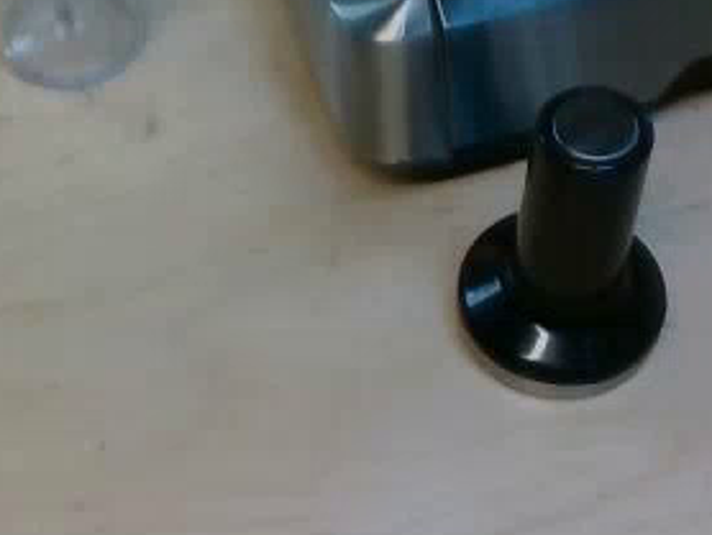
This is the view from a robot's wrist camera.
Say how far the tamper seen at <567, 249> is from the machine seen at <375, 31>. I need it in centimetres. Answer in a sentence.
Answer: As the crow flies, the tamper seen at <567, 249> to the machine seen at <375, 31> is 7.1 centimetres.
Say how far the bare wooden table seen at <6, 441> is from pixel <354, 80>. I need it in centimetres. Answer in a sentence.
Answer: As the crow flies, the bare wooden table seen at <6, 441> to pixel <354, 80> is 11.9 centimetres.
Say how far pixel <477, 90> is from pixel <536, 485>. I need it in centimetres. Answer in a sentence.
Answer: As the crow flies, pixel <477, 90> to pixel <536, 485> is 9.6 centimetres.
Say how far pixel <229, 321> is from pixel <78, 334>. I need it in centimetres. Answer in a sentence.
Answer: As the crow flies, pixel <229, 321> to pixel <78, 334> is 3.7 centimetres.
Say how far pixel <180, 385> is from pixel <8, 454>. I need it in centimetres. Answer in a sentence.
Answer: As the crow flies, pixel <180, 385> to pixel <8, 454> is 4.3 centimetres.
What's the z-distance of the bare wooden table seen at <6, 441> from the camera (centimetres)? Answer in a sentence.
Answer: The distance from the camera to the bare wooden table seen at <6, 441> is 35.7 centimetres.
